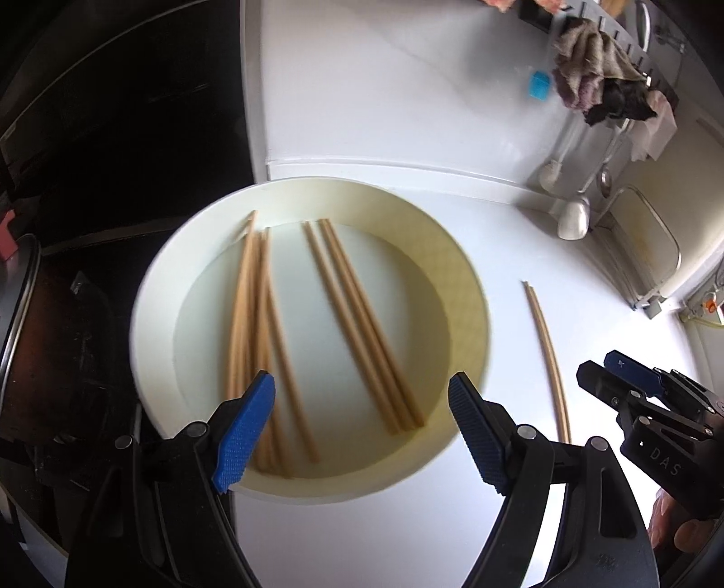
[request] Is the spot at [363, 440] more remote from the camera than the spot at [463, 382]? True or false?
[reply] True
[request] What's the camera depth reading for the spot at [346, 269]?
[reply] Around 27.6 centimetres
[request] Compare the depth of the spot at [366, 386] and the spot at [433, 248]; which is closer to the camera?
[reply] The spot at [366, 386]
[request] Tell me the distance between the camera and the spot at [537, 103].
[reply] Around 28.2 centimetres
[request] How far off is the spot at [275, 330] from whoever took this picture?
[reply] Around 23.4 centimetres
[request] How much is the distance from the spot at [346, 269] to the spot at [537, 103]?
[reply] Around 39.8 centimetres
